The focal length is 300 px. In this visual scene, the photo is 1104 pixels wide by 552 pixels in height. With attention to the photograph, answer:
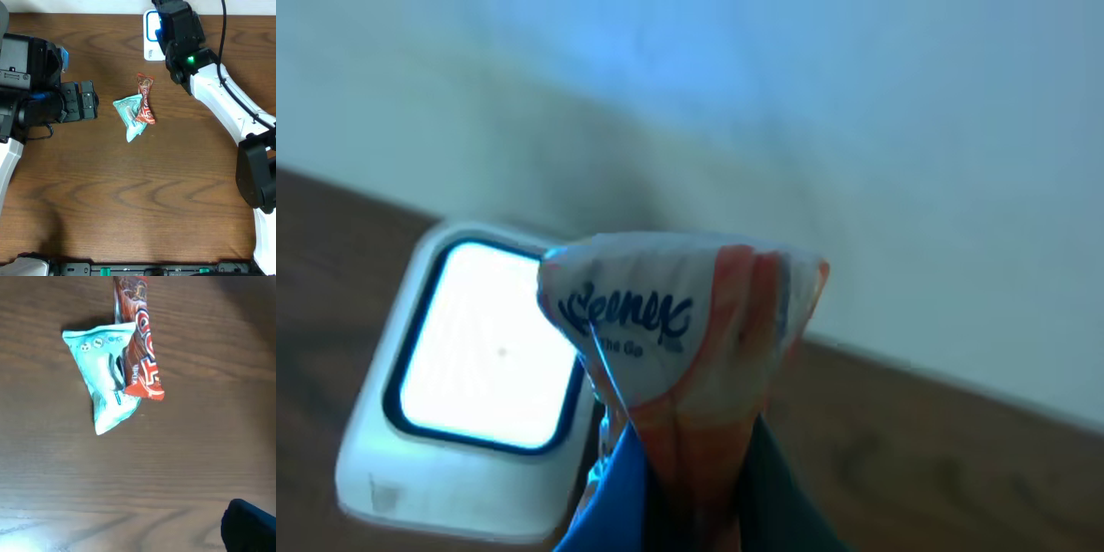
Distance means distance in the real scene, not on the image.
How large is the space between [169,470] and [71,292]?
0.262 metres

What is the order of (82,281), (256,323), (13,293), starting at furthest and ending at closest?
(256,323)
(82,281)
(13,293)

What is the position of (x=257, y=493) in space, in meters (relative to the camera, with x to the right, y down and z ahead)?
(0.170, 0.117, 0.490)

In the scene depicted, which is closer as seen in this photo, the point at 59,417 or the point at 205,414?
the point at 59,417

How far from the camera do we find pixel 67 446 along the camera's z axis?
360mm

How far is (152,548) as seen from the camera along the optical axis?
41.2cm

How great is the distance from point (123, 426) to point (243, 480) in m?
0.206

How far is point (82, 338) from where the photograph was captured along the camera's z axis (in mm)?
347

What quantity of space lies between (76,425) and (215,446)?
0.674 feet

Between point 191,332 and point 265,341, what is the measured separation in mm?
129

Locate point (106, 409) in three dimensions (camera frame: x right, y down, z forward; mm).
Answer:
(-37, -5, 347)

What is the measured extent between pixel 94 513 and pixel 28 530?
0.268ft

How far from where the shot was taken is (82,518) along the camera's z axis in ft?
1.208

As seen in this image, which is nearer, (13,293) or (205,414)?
(13,293)

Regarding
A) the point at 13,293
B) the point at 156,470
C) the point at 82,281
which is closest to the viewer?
the point at 13,293

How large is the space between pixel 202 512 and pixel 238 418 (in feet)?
0.470

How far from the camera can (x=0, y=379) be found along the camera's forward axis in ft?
1.060

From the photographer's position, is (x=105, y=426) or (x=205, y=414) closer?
(x=105, y=426)

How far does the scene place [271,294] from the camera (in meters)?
0.505

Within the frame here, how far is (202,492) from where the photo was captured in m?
0.447

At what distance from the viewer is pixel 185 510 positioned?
43.5 cm

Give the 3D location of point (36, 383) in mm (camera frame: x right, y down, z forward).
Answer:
(-119, -35, 342)

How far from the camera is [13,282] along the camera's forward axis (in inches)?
12.97
